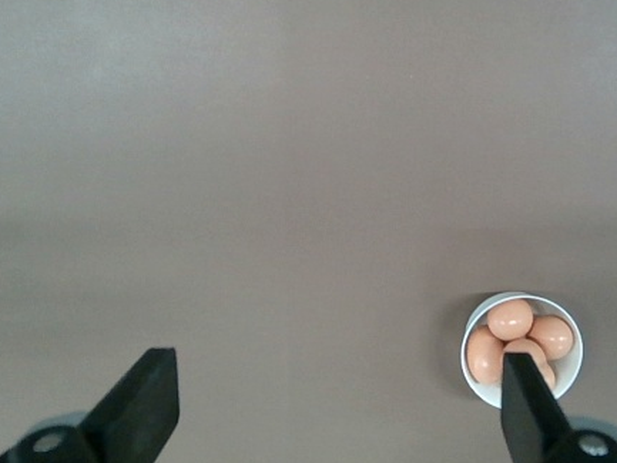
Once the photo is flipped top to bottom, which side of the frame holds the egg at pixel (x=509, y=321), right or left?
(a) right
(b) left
(a) right

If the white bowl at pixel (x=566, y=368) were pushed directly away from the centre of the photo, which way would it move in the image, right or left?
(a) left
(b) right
(b) right

